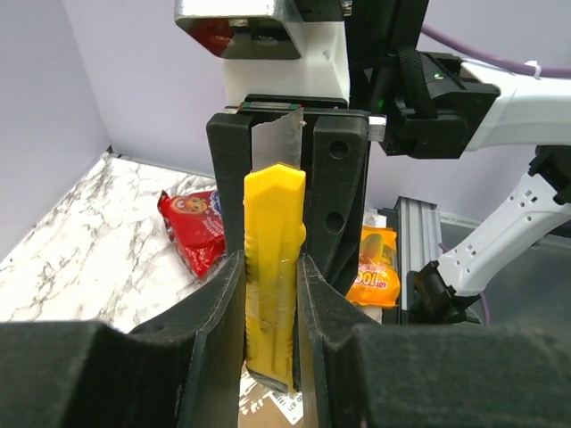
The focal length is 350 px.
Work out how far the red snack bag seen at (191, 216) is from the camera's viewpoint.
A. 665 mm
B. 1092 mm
A
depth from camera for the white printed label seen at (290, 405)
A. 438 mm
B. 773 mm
A
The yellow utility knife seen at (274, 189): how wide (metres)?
0.021 m.
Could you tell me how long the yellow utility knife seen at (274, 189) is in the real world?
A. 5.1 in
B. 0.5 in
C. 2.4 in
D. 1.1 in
A
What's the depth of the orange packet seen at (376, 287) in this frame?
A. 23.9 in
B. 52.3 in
A
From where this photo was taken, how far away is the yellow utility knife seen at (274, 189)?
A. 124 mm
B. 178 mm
A
